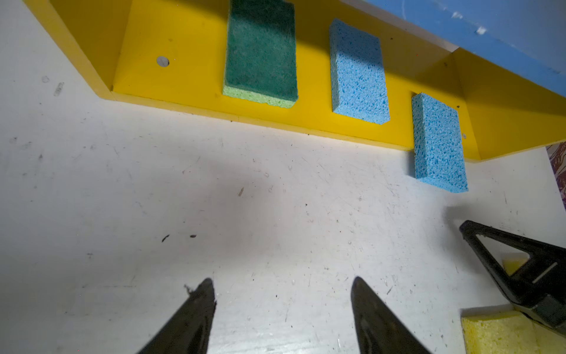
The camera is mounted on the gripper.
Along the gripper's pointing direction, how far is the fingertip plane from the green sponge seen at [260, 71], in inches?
5.7 in.
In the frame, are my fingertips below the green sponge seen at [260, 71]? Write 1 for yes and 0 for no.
1.
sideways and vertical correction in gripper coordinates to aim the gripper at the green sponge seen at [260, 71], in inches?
Left 0.7 in, then up 3.3 in.
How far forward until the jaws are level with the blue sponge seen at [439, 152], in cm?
18.0 cm.
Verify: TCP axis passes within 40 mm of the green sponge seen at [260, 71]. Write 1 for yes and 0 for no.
0
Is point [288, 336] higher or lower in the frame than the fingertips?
Lower.
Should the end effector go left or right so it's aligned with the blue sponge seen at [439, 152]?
Right.
